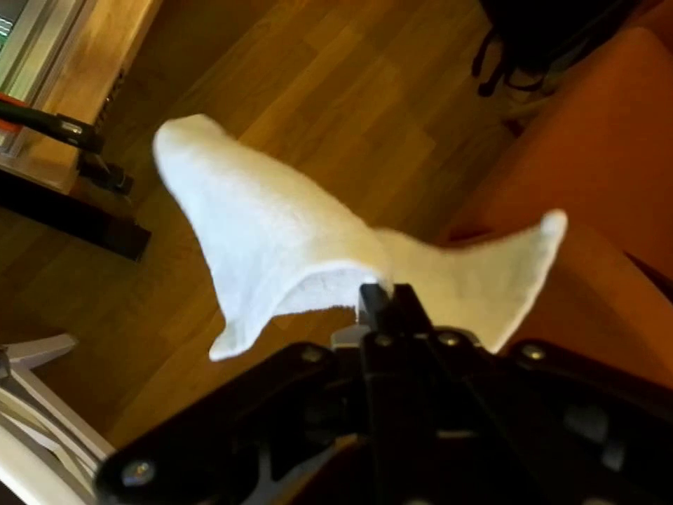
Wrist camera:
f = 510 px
> Estimate the true distance between point (17, 22) and the clamp near (42, 126). In millimeters, please. Roughly is fine.
~115 millimetres
> Distance of point (17, 22) from the lens (millimeters)? Roughly is fine.
~441 millimetres
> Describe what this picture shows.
A black gripper holds a white cloth above a wooden floor, with an orange seat on the right and the edge of a wooden table at the upper left.
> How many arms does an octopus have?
An octopus has eight arms.
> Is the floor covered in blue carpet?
No, it's a brown wooden floor.
> From the camera's point of view, is the clamp near (42, 126) more than 900 millimetres away? True or false?
false
